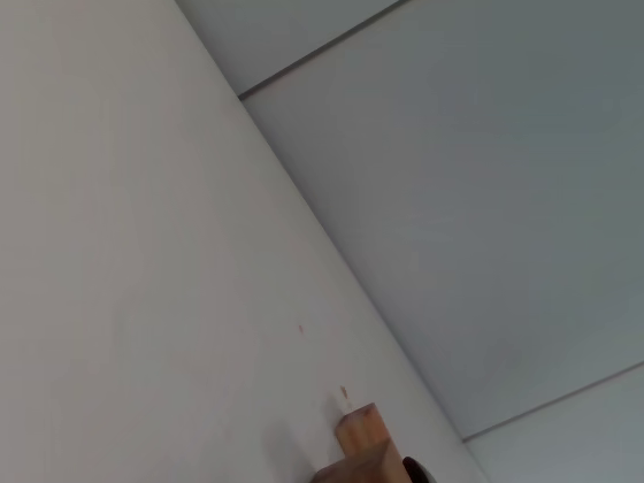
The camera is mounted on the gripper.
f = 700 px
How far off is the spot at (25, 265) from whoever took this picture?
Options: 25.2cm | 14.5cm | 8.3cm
14.5cm
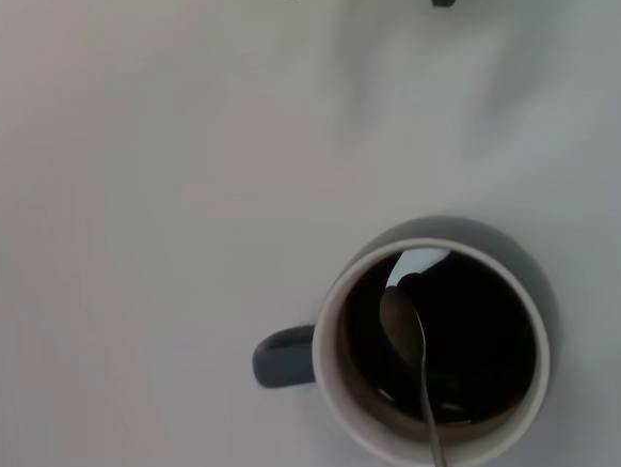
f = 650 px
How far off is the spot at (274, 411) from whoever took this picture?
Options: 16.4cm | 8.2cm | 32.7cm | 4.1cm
32.7cm
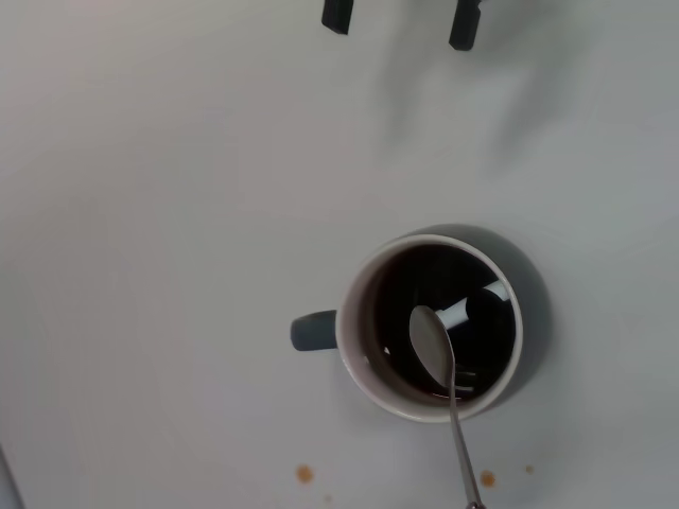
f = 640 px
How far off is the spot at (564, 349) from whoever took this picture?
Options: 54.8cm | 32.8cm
32.8cm
